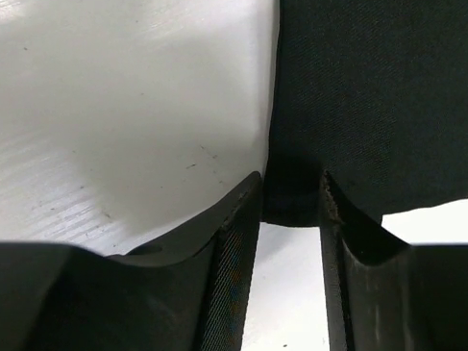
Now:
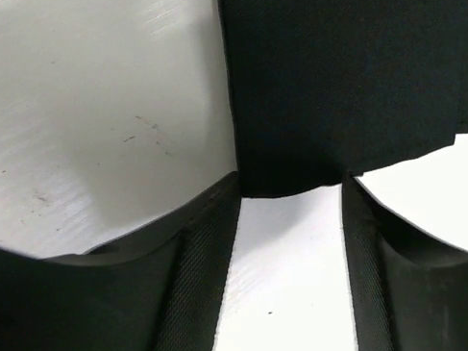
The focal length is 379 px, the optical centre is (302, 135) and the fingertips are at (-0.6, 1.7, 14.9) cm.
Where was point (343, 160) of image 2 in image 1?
[364, 200]
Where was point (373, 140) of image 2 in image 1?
[394, 185]
